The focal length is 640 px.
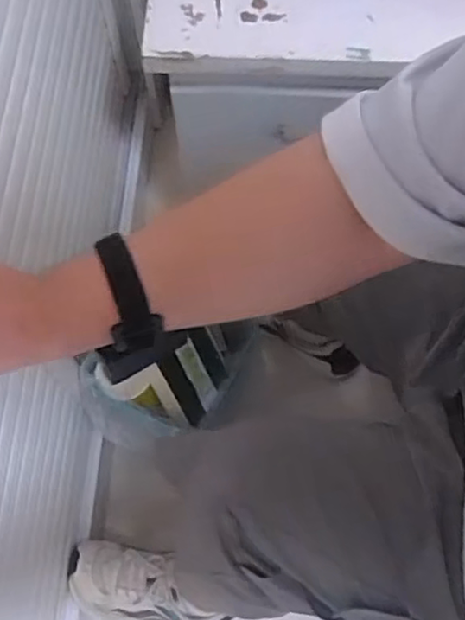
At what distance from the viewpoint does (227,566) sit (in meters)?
0.66

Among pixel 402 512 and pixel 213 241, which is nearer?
pixel 213 241

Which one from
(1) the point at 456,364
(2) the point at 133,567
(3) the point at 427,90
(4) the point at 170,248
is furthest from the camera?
(2) the point at 133,567

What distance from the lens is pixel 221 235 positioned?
16.93 inches

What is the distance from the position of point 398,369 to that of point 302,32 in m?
0.47

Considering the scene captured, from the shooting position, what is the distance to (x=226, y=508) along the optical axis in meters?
0.61

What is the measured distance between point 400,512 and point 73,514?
584mm

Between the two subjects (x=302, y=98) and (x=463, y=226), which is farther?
(x=302, y=98)

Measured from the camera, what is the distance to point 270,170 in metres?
0.44

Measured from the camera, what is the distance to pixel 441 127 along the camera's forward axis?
14.52 inches

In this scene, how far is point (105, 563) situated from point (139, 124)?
0.89 m

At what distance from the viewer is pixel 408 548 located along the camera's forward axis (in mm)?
525

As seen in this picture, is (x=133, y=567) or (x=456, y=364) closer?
(x=456, y=364)

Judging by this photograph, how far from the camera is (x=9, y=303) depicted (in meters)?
0.41

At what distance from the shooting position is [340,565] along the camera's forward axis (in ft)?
1.78

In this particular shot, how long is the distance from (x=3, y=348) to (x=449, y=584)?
0.39 meters

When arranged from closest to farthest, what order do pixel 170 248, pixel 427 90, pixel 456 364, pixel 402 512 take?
pixel 427 90, pixel 170 248, pixel 402 512, pixel 456 364

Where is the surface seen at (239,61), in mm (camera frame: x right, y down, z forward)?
(8, -319, 880)

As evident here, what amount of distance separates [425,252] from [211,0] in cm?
64.4

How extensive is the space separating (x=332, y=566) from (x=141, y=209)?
1.01 meters

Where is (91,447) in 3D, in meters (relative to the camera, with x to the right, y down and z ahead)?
(-0.221, 0.220, 0.981)

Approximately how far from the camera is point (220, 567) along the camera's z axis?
672 mm

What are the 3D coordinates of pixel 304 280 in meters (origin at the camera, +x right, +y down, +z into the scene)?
(0.049, -0.017, 0.445)
